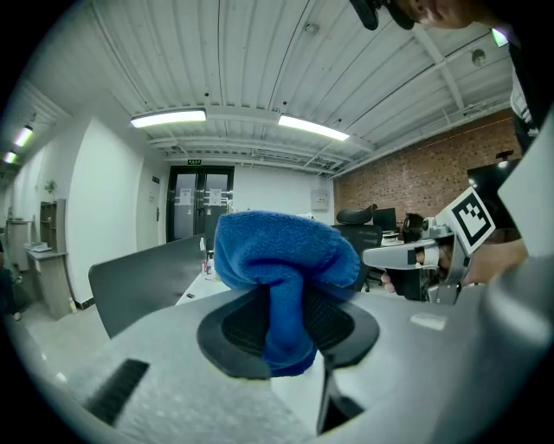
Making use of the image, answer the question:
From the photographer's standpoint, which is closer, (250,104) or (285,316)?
(285,316)

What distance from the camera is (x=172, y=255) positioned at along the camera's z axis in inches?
15.49

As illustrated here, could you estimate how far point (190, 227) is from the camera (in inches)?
120.05

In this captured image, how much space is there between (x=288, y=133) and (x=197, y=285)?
287.4cm

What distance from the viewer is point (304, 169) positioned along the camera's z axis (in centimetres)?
361.2

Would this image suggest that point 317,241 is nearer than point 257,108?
Yes

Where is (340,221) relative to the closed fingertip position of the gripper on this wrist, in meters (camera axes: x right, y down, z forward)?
(0.481, -0.038, 0.917)

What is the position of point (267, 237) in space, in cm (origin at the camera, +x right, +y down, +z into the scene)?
(-0.8, 1.0, 7.6)

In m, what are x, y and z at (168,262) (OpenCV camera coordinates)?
(-0.393, 0.149, 0.361)

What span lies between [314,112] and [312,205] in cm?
260.0

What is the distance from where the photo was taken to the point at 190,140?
2.140 meters

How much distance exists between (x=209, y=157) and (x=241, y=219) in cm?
362.3

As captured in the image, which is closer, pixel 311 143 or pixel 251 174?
pixel 311 143

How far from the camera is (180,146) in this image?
83.66 inches

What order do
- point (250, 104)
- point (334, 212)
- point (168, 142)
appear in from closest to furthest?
point (250, 104) < point (168, 142) < point (334, 212)

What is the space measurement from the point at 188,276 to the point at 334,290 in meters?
0.699

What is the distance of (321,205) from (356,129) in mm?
2367

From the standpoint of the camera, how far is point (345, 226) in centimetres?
97.0

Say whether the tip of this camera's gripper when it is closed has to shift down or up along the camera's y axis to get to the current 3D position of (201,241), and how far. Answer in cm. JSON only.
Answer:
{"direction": "down", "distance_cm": 8.2}

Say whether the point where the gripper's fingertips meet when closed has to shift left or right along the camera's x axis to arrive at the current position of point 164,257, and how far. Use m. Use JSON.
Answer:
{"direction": "left", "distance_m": 0.394}

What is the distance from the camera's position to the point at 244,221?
7.7 cm

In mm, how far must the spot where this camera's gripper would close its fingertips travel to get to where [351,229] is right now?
943

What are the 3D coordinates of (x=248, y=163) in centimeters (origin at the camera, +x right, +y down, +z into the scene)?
(-92.8, -160.6, 351.4)

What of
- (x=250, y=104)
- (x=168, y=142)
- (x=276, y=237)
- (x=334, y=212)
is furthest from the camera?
(x=334, y=212)

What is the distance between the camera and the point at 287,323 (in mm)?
79

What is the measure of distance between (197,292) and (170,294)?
6.75 inches

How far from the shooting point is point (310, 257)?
0.260 feet
